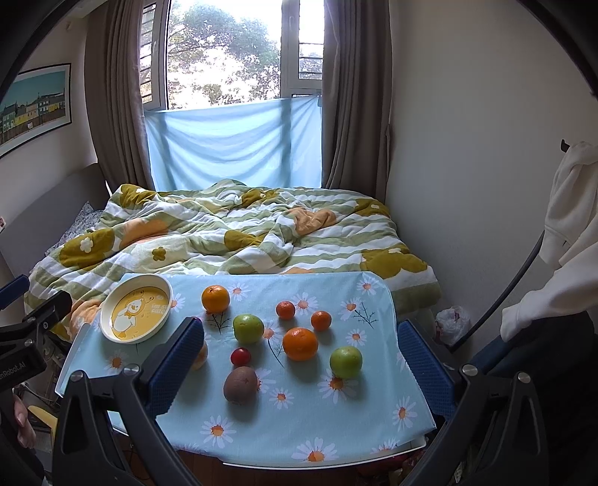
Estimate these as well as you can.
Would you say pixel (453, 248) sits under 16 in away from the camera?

No.

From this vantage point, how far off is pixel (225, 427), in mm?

Approximately 257 mm.

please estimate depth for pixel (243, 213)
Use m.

Approximately 1.185 m.

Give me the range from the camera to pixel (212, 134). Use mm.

Close to 1388 mm.

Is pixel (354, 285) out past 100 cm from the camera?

No.

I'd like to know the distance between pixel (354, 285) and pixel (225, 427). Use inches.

Roughly 15.4 in in a straight line.

